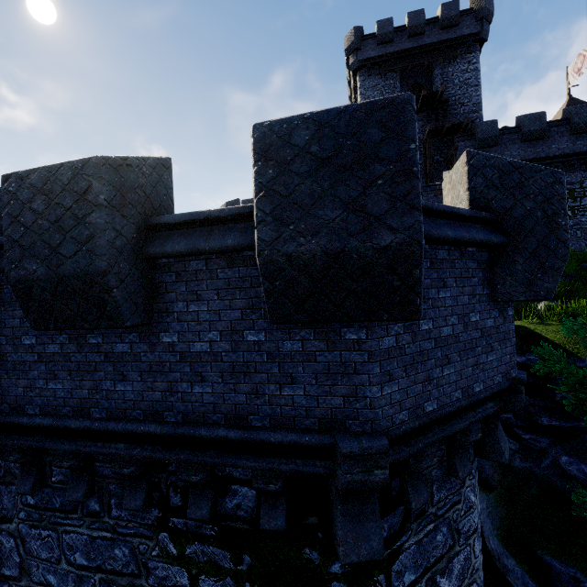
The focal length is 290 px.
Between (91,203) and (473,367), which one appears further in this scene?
(473,367)

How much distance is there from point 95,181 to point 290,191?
6.72 feet

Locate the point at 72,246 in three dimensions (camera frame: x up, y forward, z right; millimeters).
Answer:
(489, 3039, -2284)

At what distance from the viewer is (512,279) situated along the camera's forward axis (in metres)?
4.22

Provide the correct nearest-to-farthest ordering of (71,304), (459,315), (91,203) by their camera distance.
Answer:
(91,203), (71,304), (459,315)

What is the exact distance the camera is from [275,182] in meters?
2.52

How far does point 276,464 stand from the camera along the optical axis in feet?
10.8

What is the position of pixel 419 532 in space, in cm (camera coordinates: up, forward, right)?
(-331, 406, 175)

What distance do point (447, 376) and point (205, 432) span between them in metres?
2.99

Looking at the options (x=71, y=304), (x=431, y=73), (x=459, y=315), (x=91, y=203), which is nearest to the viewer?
(x=91, y=203)

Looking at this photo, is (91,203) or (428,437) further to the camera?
(428,437)

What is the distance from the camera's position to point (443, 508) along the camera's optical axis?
14.3ft

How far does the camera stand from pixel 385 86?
25953 millimetres

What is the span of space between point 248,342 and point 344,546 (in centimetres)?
236

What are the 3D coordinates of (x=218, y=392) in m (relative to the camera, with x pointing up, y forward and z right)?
(-1.15, 3.43, -0.87)

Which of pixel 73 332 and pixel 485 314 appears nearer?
pixel 73 332

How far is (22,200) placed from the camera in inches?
126

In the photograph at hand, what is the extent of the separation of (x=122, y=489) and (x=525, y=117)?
29745mm

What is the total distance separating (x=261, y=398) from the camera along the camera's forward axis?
3.31m

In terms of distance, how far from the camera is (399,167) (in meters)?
2.28

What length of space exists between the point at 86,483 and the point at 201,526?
182 cm

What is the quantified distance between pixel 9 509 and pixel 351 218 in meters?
7.04

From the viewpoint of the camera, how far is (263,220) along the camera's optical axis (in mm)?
2545
